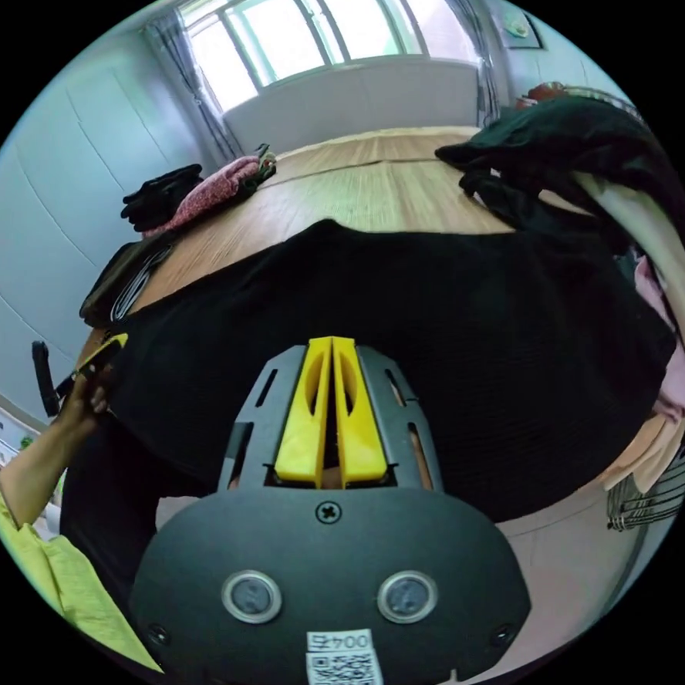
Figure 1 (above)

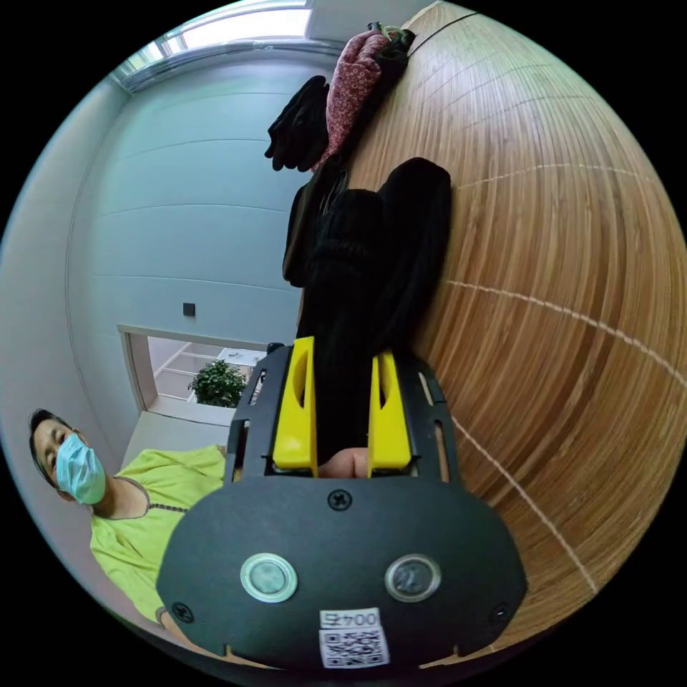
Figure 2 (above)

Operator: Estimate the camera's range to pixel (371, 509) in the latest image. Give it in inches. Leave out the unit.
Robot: 1.7
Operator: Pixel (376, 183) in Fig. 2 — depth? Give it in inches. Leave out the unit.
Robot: 12.3
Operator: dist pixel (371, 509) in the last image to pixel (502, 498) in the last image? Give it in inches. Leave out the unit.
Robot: 2.9
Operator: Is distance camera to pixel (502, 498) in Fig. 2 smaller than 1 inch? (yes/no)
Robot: No.
